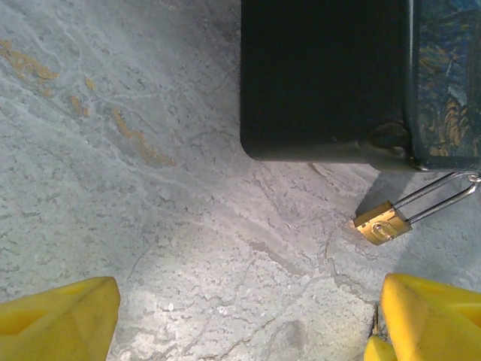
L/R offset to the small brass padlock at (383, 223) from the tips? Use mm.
Right 84 millimeters.
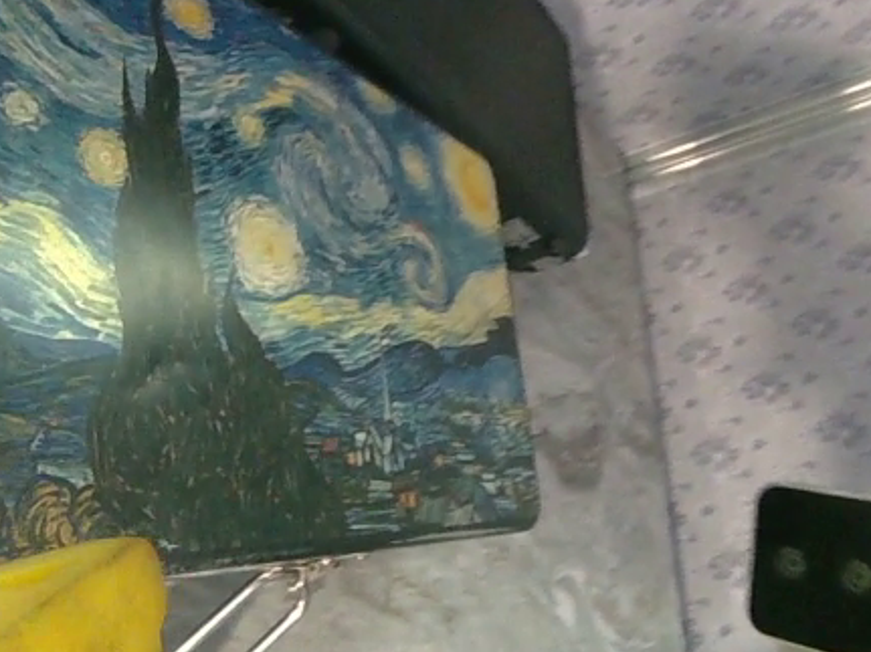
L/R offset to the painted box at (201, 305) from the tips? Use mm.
Left 94 millimeters.
